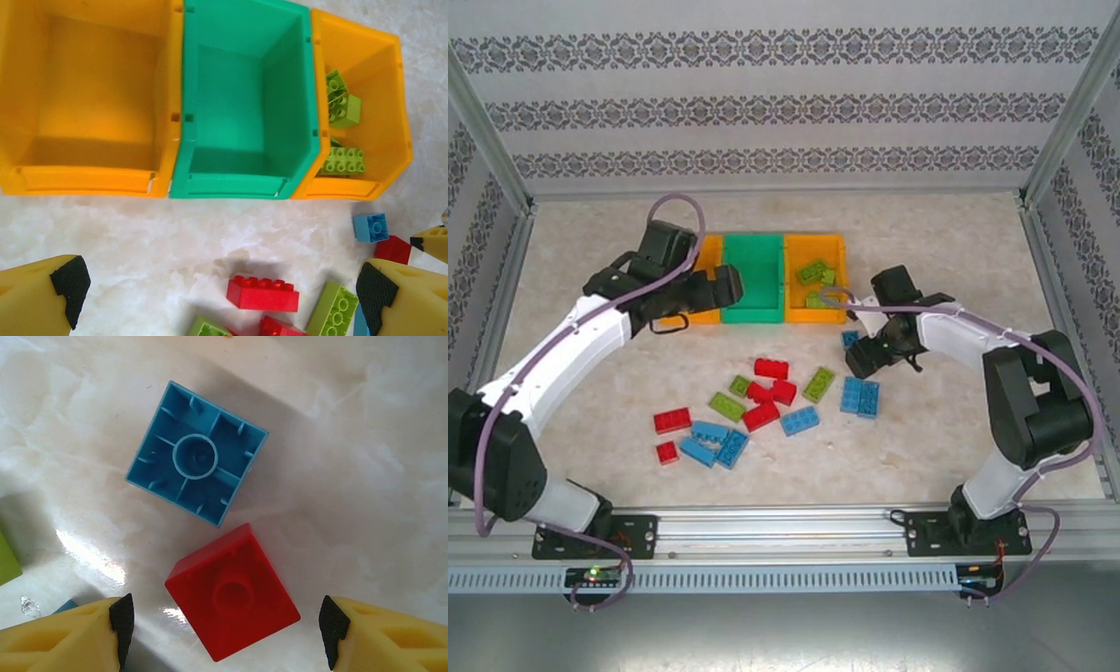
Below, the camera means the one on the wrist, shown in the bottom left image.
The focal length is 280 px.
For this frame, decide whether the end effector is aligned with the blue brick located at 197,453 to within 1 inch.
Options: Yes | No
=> No
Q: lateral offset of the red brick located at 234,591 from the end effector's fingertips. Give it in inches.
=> right 0.1 inches
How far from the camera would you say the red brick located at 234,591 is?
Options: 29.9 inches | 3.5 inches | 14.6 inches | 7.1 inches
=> 3.5 inches
